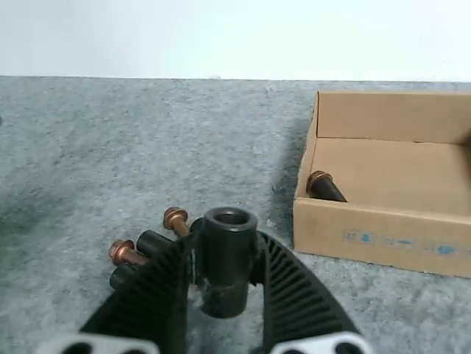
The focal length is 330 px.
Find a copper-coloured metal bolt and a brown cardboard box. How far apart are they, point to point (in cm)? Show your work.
Copper-coloured metal bolt: pixel (175, 217), depth: about 26.1 cm
Brown cardboard box: pixel (394, 153), depth: about 30.6 cm
Difference across the image: about 20.0 cm
Depth difference = 30.6 - 26.1 = 4.5 cm
Straight-line distance = sqrt(difference across the image^2 + depth difference^2) = sqrt(20.0^2 + 4.5^2) = 20.5 cm
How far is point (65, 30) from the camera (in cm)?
48.5
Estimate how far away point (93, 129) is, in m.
0.40
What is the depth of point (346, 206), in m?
0.20
